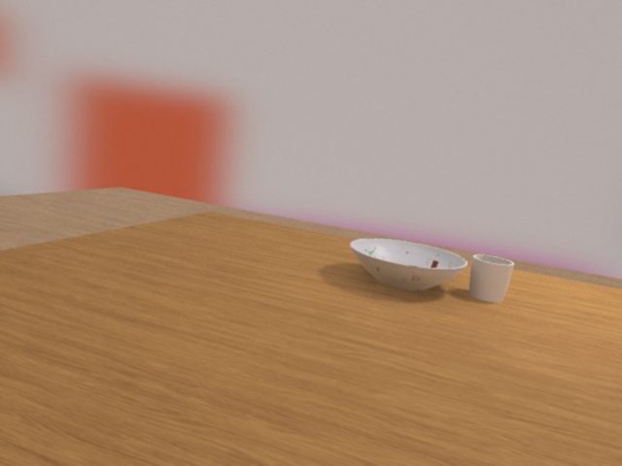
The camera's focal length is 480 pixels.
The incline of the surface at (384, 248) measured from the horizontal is 51 degrees.
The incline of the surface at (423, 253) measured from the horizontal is 51 degrees.
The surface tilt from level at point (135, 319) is 0 degrees.
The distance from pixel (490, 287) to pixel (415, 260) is 174 mm.
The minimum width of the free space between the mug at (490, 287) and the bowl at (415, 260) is 10 mm.
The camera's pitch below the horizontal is 11 degrees.
